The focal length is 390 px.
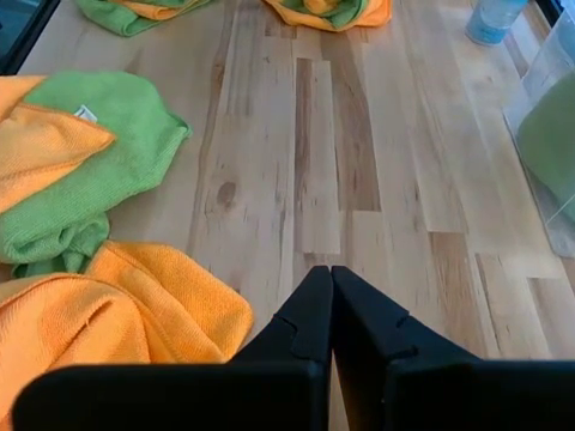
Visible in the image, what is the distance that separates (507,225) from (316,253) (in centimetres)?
20.4

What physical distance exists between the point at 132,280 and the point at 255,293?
3.92 inches

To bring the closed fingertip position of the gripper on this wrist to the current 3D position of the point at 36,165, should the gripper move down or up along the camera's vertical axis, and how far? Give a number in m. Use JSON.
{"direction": "up", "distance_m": 0.057}

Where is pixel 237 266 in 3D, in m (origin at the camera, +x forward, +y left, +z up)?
(0.343, 0.043, -0.045)

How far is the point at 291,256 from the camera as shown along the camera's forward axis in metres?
0.352

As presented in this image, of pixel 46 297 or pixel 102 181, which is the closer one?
pixel 46 297

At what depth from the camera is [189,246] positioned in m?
0.349

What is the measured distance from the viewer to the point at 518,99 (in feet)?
1.620

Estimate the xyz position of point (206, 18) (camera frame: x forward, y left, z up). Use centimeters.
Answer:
(53.1, 11.0, 26.9)

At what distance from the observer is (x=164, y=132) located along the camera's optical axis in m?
0.394

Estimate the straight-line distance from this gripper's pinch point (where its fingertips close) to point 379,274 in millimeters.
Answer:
254

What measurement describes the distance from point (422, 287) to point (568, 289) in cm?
14.5

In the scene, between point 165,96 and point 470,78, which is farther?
point 470,78

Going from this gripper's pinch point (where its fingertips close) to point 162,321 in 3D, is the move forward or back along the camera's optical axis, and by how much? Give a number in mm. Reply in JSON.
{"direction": "forward", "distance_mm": 186}

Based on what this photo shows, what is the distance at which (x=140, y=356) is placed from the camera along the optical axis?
272mm

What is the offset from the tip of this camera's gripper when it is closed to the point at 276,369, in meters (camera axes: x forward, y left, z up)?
(-0.074, 0.014, 0.005)

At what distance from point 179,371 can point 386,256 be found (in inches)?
13.47

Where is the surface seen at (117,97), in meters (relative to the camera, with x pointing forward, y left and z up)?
(0.385, 0.166, 0.116)

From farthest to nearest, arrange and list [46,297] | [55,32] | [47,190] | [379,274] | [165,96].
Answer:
[55,32] > [165,96] > [379,274] > [47,190] > [46,297]

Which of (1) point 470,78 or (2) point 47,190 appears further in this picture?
(1) point 470,78

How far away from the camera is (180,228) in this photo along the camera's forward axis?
358 mm

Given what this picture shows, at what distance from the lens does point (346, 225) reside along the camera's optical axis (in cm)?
37.5

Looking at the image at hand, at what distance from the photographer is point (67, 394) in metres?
0.035

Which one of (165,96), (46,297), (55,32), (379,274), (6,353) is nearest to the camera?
(6,353)

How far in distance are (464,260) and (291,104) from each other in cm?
25.5

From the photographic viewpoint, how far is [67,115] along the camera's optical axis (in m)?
0.347

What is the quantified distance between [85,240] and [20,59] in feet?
0.919
